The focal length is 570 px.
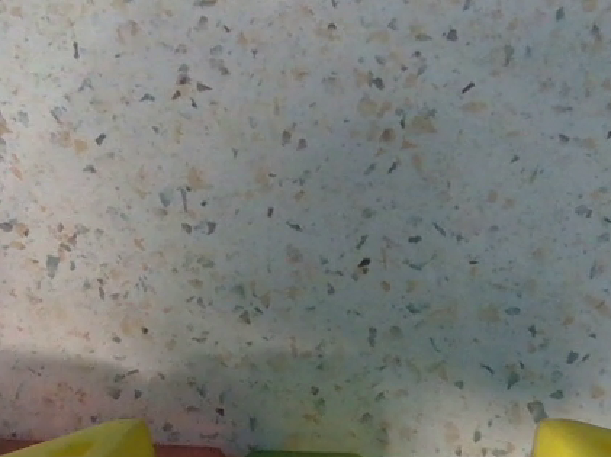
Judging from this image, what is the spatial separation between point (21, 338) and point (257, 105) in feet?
0.224

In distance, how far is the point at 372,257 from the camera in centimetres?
10.9

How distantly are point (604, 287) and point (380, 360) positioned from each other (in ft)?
0.147

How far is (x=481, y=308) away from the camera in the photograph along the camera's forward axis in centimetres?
10.8

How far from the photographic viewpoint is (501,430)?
109 mm

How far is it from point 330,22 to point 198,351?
2.71 inches

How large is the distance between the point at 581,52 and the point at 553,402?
0.218 ft

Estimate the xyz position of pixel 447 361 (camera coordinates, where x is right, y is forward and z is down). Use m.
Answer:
(0.028, 0.109, 0.026)

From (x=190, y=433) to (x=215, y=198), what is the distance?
0.049 meters

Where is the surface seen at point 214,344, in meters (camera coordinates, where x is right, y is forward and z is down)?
(-0.018, 0.114, 0.023)

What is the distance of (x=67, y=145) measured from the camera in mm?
114

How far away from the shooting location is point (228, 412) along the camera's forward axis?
11.5cm

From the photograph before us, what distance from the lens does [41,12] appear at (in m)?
0.112

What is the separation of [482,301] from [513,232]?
14 mm

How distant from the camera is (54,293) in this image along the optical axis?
11.7 cm

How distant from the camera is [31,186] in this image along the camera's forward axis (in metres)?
0.115

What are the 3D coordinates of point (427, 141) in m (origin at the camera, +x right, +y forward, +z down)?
(0.023, 0.106, -0.016)

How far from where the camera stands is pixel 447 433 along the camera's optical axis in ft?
0.363
